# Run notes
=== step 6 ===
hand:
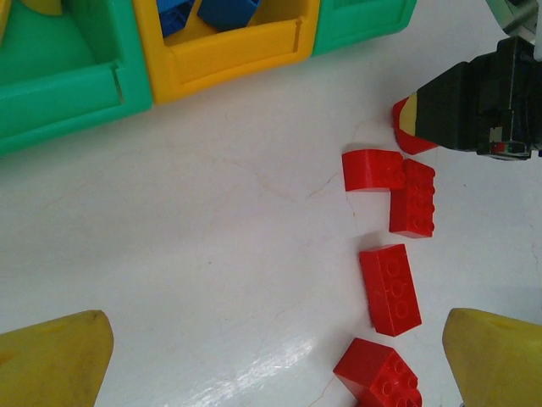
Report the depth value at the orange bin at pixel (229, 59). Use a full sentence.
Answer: The depth of the orange bin at pixel (229, 59) is 19.7 cm.
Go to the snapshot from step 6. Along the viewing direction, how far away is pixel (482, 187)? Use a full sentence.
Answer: The camera depth at pixel (482, 187) is 36.2 cm.
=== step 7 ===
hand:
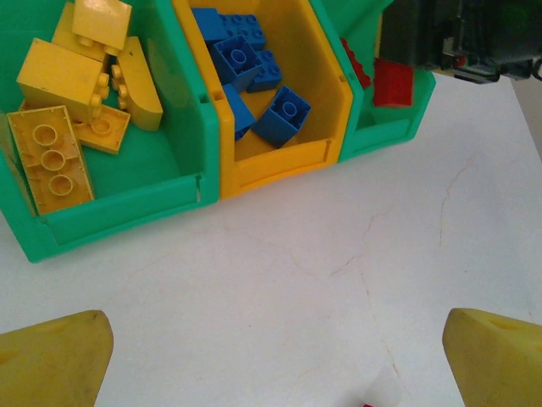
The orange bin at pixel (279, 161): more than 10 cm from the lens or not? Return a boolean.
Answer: true
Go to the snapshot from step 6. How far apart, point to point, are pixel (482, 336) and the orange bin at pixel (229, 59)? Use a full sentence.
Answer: Measured in 3D, the distance from pixel (482, 336) to the orange bin at pixel (229, 59) is 18.3 cm.
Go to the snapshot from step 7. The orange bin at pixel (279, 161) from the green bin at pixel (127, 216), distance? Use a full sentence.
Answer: The straight-line distance between the orange bin at pixel (279, 161) and the green bin at pixel (127, 216) is 11.8 cm.
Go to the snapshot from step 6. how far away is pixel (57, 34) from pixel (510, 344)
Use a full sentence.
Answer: The estimated distance from pixel (57, 34) to pixel (510, 344) is 24.5 cm.
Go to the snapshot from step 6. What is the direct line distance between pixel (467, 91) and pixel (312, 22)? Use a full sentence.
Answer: Pixel (467, 91) and pixel (312, 22) sit about 11.7 cm from each other.
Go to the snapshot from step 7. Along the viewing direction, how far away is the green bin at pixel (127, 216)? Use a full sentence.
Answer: The camera depth at the green bin at pixel (127, 216) is 20.8 cm.
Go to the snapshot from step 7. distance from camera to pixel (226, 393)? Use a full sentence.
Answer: Seen from the camera, pixel (226, 393) lies at a depth of 24.0 cm.
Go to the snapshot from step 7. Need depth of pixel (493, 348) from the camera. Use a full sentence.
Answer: Pixel (493, 348) lies at roughly 7.4 cm from the camera.
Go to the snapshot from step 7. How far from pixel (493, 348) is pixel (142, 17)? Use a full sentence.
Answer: From pixel (142, 17) to pixel (493, 348) it is 26.7 cm.
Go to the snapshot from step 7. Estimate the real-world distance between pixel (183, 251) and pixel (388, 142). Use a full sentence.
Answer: Taking depth into account, pixel (183, 251) and pixel (388, 142) are 22.7 cm apart.
